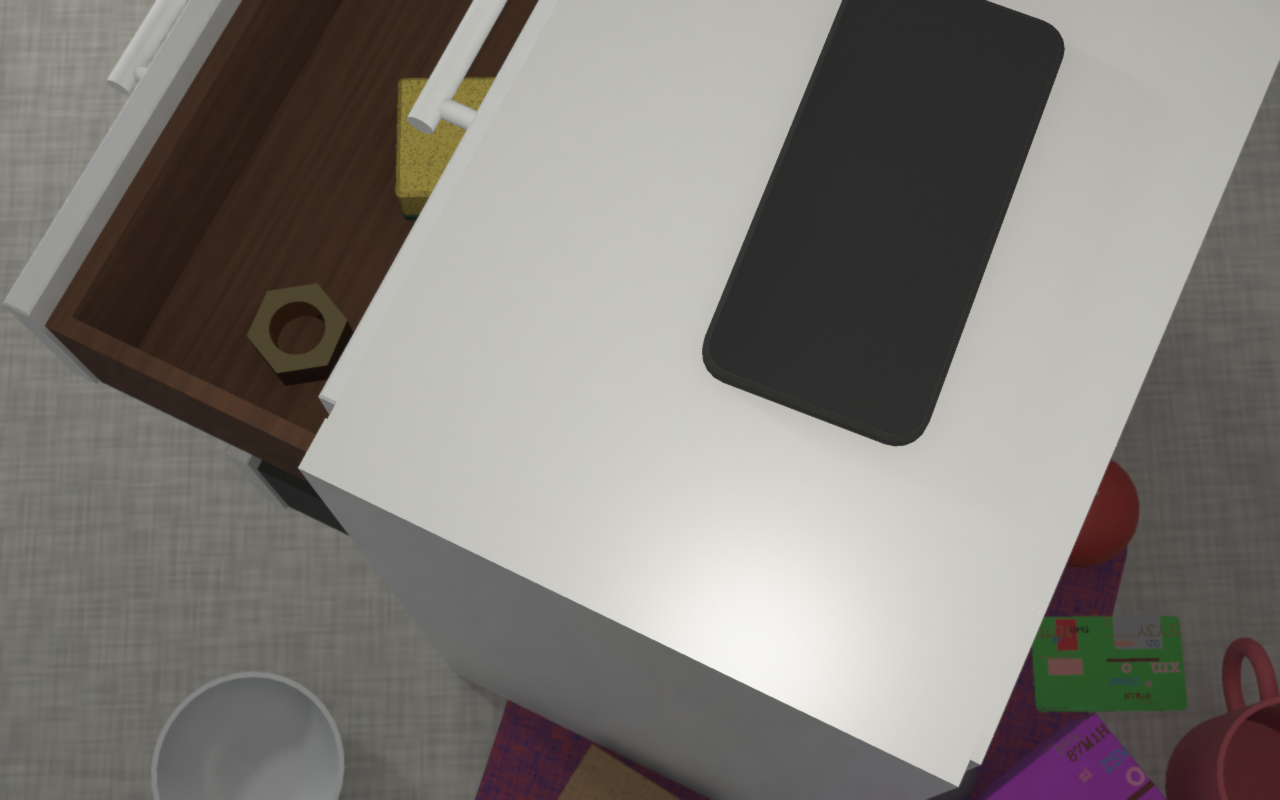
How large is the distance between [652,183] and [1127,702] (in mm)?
570

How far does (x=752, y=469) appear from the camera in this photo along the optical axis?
0.55 m

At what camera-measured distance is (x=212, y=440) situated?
3.470 ft

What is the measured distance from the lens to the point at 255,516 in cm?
104.5

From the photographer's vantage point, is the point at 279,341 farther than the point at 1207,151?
Yes

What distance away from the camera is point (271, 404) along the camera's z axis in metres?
0.80

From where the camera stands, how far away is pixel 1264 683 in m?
0.94

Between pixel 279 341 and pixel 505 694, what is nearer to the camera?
pixel 279 341

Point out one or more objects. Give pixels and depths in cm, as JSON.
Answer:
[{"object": "phone", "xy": [884, 212], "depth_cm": 56.5}, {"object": "nut", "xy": [292, 308], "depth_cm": 79.6}]

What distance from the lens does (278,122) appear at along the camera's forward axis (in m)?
0.83

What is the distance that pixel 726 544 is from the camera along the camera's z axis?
0.54 m

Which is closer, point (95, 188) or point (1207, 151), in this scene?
point (1207, 151)

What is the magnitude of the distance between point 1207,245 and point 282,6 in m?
0.59

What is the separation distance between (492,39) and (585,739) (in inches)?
15.72

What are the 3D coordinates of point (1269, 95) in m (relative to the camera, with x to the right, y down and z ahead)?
(0.395, -0.191, 1.121)

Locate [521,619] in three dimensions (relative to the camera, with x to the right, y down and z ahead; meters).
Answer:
(-0.043, 0.079, 0.640)

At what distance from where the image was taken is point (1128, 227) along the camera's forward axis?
1.878ft

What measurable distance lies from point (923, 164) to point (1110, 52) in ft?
0.26
